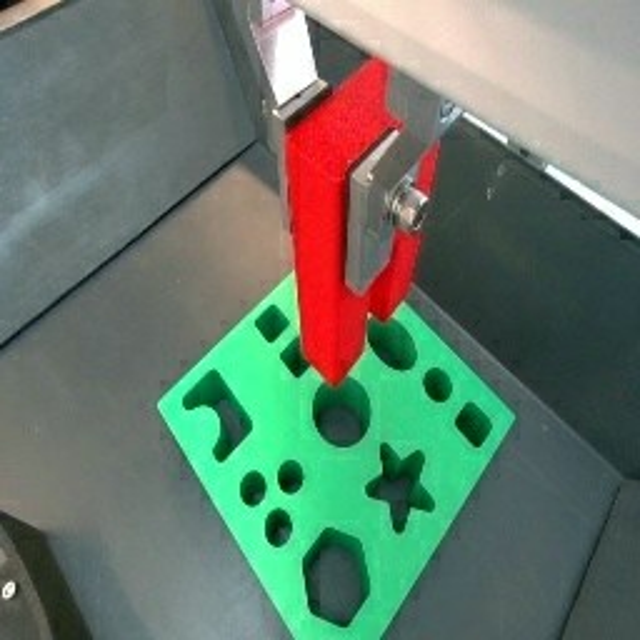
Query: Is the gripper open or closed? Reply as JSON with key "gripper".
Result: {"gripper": "closed"}
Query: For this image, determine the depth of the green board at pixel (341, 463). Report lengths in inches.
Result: 13.0 inches
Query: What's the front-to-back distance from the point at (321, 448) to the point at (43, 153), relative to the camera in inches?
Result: 3.9 inches
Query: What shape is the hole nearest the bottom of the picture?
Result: A hexagon
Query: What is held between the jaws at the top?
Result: A red block
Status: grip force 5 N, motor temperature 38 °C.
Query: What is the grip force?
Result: The grip force is 5 N.
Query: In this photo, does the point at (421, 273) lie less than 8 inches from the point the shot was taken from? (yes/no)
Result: no
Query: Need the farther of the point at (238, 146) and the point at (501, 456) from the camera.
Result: the point at (238, 146)
